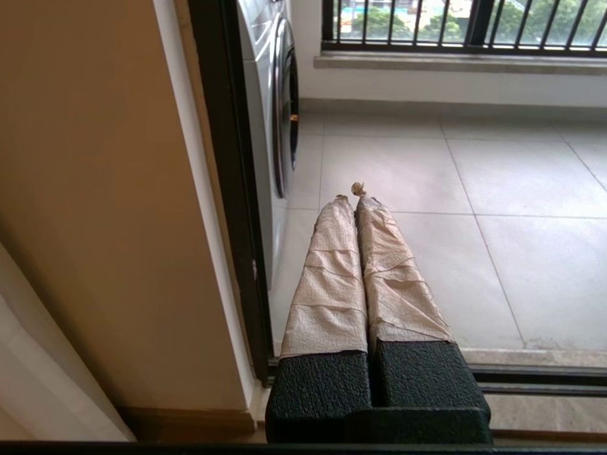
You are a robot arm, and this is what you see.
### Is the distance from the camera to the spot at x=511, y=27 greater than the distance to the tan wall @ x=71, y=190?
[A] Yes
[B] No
[A] Yes

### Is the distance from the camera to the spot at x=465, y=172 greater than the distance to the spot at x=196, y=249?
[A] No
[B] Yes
[B] Yes

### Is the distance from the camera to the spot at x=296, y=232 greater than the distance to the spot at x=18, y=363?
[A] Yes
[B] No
[A] Yes

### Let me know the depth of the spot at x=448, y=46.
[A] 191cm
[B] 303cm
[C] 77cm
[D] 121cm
[A] 191cm

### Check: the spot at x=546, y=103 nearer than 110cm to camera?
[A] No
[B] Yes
[A] No

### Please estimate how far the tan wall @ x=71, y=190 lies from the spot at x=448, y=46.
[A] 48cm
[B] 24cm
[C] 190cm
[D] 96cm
[C] 190cm

